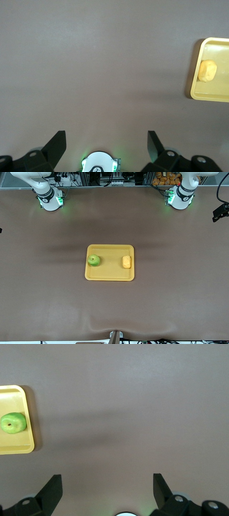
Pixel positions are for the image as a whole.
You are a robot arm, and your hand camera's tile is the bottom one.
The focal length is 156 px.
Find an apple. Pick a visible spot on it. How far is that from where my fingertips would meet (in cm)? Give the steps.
Where the fingertips would meet: at (107, 476), depth ≈ 16.4 cm
Apple: at (13, 422), depth ≈ 54.0 cm
Forward = object depth - fingertip depth = 54.0 - 16.4 = 37.6 cm
Right of the fingertips ≈ -35.6 cm
Down from the fingertips ≈ -5.1 cm
Total distance = sqrt(forward^2 + right^2 + down^2) = sqrt(37.6^2 + (-35.6)^2 + (-5.1)^2) = 52.0 cm
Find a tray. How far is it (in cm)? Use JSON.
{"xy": [9, 445], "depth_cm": 62.9}
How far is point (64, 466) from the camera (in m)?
0.644
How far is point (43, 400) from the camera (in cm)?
58.9
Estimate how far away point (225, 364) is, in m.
0.533
